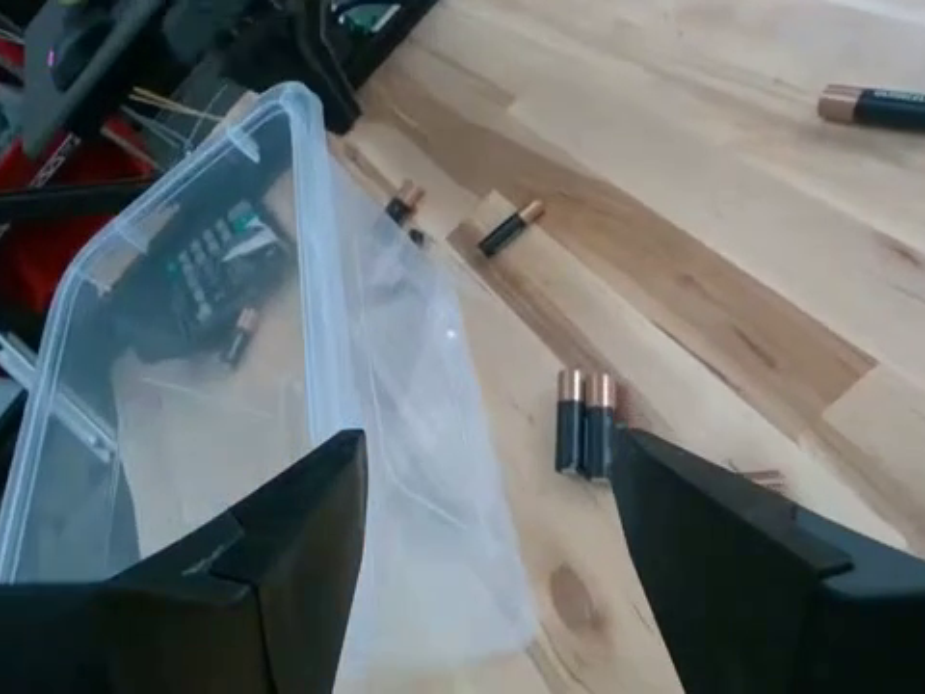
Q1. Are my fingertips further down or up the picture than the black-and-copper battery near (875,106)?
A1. down

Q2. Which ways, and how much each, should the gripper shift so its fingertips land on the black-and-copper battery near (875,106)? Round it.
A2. 7 inches to the right; 2 inches up; 7 inches forward

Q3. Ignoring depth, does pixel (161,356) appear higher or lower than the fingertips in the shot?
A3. higher

